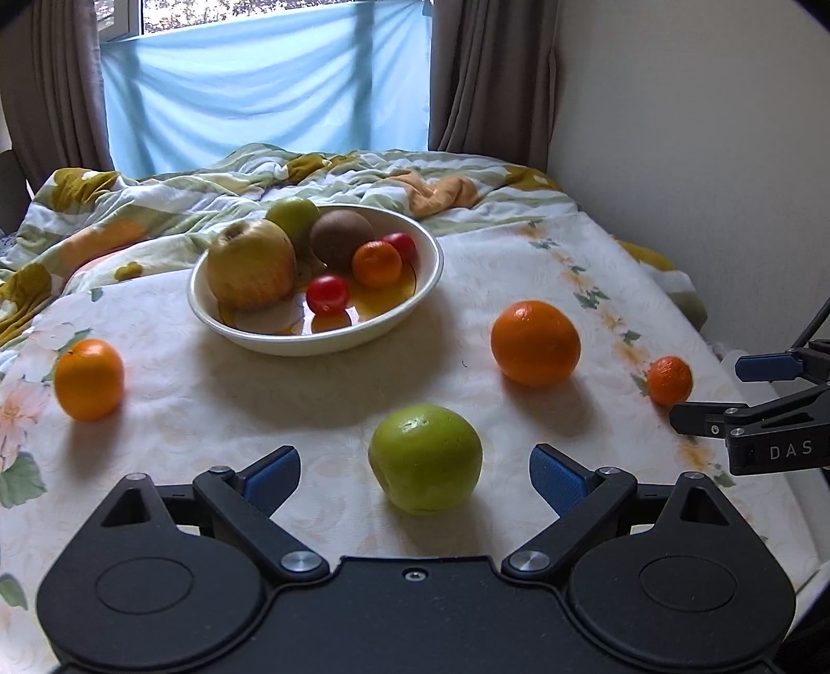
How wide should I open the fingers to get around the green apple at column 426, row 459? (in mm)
48
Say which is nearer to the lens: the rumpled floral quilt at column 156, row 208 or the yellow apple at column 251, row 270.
yellow apple
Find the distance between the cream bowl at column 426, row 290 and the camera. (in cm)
25.2
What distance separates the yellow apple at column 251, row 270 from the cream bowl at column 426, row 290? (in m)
0.120
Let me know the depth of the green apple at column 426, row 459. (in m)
0.157
